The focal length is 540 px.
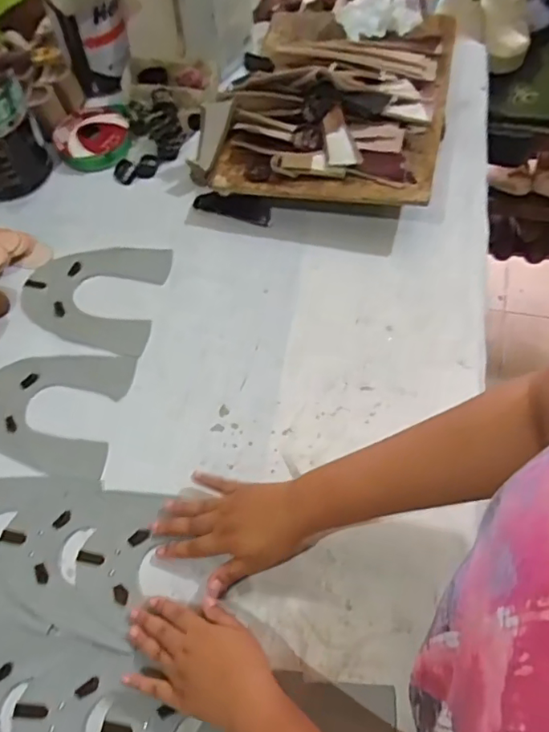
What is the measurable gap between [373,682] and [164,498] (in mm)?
265

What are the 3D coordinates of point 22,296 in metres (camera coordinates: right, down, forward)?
(-0.302, -0.070, 0.667)

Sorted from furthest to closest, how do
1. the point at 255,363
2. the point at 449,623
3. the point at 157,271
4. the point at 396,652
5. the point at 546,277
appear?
the point at 546,277
the point at 157,271
the point at 255,363
the point at 396,652
the point at 449,623

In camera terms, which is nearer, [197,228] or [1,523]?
[1,523]

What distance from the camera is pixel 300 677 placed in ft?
1.377

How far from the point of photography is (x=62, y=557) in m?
0.487

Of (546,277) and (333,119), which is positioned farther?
(546,277)

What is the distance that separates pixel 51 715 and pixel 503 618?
39.8 centimetres

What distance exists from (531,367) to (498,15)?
782mm

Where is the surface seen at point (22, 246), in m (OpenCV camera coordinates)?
(-0.307, -0.131, 0.694)

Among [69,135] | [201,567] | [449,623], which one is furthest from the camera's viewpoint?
[69,135]

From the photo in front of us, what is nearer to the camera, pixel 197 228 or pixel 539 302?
pixel 197 228

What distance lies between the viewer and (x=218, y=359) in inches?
24.12

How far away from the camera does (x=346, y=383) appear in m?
0.596

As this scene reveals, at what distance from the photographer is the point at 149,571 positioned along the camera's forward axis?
0.477m

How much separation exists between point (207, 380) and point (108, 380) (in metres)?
0.109

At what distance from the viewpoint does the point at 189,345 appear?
0.628 metres

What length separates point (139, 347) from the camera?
2.049 feet

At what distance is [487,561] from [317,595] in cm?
24.5

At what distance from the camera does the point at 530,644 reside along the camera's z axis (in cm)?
19.2

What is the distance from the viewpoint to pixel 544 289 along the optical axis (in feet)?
5.432

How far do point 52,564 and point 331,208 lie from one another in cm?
53.1

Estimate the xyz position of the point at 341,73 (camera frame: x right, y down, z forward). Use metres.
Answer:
(0.078, -0.331, 0.750)
